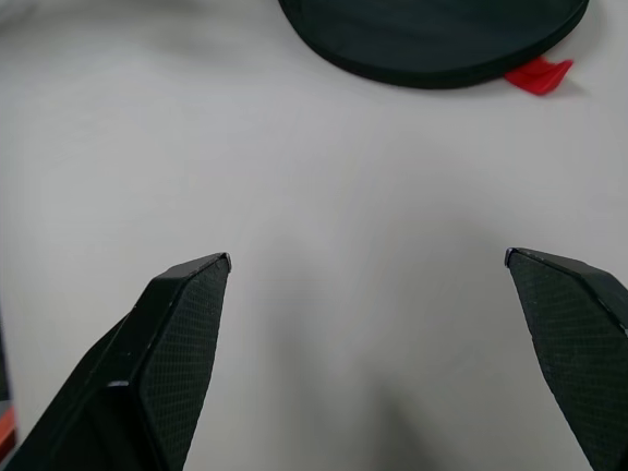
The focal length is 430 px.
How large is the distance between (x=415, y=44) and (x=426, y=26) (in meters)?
0.019

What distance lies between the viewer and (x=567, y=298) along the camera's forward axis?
0.077 metres

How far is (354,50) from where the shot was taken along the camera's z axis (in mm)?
230

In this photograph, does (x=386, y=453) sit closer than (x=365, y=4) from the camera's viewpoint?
Yes

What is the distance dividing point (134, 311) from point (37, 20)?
0.968ft

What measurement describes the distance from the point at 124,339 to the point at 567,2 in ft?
0.937

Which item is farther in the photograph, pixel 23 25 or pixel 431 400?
pixel 23 25

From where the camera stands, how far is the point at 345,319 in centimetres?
14.9

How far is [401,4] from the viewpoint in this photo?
253mm

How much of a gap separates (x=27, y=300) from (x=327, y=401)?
122mm

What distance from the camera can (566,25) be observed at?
0.226 metres

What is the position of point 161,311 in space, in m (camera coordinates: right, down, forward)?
(-0.024, 0.012, 0.069)

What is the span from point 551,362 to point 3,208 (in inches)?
8.65

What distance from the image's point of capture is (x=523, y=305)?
0.097 meters

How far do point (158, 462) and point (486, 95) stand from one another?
0.690 feet

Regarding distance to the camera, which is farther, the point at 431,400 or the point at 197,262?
the point at 431,400

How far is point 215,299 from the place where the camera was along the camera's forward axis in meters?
0.094

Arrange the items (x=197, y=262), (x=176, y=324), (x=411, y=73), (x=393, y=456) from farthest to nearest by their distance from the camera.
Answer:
(x=411, y=73) → (x=393, y=456) → (x=197, y=262) → (x=176, y=324)

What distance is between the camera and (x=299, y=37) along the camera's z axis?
245 millimetres

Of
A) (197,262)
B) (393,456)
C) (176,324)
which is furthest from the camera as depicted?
(393,456)

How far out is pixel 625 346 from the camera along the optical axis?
62 mm

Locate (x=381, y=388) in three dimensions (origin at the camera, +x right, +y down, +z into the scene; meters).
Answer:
(0.021, 0.049, 0.137)

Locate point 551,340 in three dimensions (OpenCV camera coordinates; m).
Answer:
(0.047, 0.021, 0.083)
